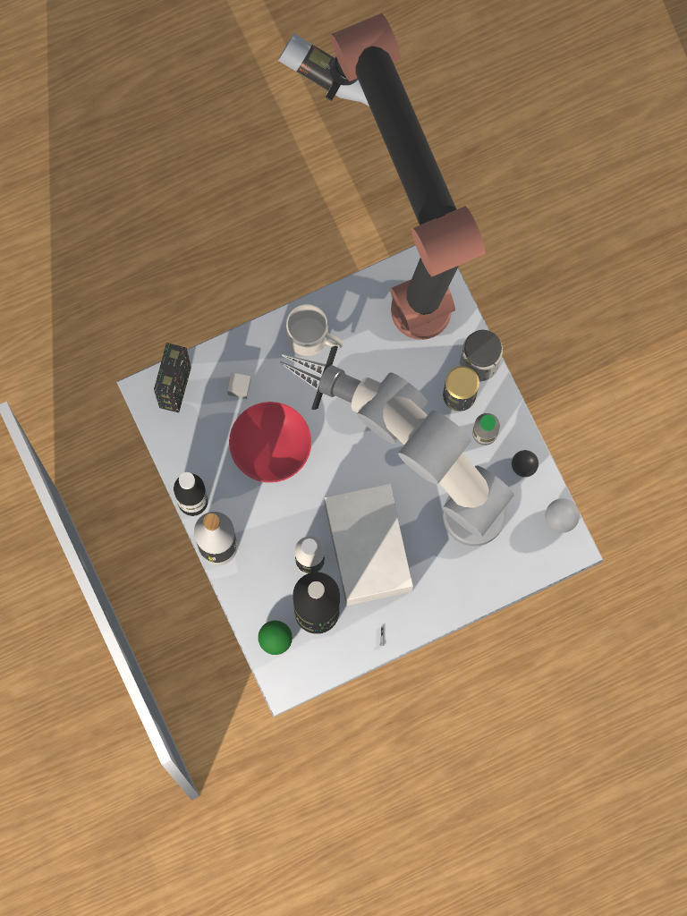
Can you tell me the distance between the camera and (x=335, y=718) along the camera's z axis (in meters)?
6.044

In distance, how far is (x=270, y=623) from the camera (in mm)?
5119

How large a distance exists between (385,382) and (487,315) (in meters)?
1.211

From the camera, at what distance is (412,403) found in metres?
5.004

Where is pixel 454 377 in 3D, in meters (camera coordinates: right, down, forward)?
(0.216, -0.157, 5.143)

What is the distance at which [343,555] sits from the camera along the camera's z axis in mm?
5116

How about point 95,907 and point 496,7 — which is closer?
point 95,907

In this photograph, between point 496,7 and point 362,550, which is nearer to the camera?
point 362,550

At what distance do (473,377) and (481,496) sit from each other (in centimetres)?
27.3

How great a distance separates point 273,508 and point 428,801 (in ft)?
3.594

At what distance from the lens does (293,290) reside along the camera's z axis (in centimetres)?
623.2

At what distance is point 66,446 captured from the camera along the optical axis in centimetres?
615.9

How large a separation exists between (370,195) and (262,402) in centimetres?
120.1

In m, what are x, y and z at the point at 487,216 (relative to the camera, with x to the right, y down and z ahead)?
(0.340, -0.572, 6.269)

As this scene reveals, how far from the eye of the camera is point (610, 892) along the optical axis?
5.973 metres

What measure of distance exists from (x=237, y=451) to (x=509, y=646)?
3.720 ft

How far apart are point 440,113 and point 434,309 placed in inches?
51.25

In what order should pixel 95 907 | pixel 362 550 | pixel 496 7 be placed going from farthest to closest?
pixel 496 7 > pixel 95 907 > pixel 362 550

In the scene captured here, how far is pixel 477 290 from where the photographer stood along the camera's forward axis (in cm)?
623.5

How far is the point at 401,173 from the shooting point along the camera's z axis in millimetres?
4650

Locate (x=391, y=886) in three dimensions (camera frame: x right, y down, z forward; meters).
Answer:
(0.108, 0.965, 5.973)

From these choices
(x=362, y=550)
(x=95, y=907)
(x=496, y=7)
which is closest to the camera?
(x=362, y=550)

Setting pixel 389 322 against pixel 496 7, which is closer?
pixel 389 322
